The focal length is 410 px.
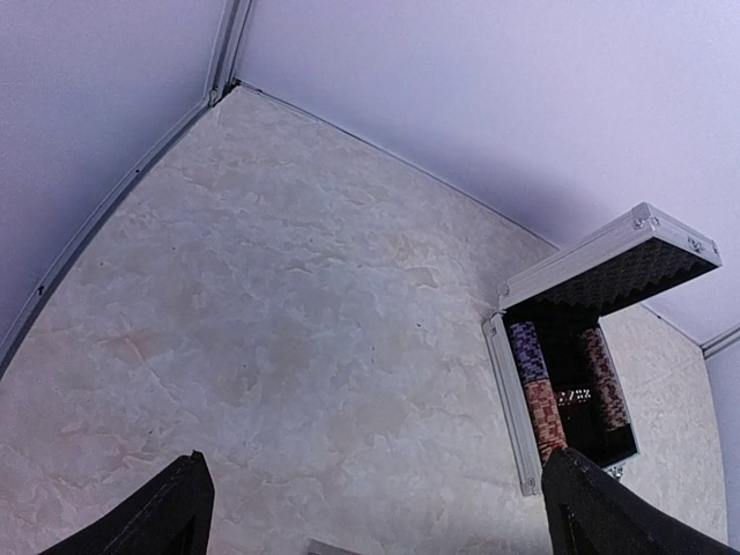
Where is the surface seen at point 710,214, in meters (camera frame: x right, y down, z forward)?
(0.575, -0.107, 0.520)

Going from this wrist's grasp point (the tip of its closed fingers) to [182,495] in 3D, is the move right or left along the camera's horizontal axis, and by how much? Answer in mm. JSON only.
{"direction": "left", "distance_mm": 45}

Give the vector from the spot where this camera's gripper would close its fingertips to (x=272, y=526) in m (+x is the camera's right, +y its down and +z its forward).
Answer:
(-0.077, 0.139, 0.172)

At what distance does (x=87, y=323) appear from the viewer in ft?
0.94

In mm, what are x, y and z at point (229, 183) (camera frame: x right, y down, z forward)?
(-157, -105, 426)

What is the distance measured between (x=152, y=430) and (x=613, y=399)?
50.8cm

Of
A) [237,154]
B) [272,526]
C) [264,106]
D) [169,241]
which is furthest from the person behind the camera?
[264,106]

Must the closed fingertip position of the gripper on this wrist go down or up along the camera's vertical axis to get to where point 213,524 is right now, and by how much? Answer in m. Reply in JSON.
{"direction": "down", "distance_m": 0.132}

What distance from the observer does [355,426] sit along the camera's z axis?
0.34m

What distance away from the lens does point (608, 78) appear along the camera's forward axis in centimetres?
41.8

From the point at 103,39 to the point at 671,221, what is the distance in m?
0.51

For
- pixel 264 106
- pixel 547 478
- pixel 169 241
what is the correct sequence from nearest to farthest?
pixel 547 478 < pixel 169 241 < pixel 264 106

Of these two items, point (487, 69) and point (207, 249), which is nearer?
point (207, 249)

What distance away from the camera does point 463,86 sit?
1.577ft

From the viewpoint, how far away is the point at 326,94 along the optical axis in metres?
0.53

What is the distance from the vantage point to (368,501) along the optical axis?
0.31 m

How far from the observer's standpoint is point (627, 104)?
1.432 feet

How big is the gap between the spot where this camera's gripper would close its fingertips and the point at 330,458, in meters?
0.25

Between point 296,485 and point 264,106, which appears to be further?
point 264,106

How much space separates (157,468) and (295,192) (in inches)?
12.80

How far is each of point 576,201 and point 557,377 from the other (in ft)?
0.94

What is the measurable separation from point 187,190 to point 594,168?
542 mm

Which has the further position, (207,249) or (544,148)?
(544,148)

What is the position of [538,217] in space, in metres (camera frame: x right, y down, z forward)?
(0.270, -0.097, 0.621)

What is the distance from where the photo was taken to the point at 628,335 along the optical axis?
60.8 centimetres

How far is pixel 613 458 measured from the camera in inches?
15.88

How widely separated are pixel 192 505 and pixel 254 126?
0.49m
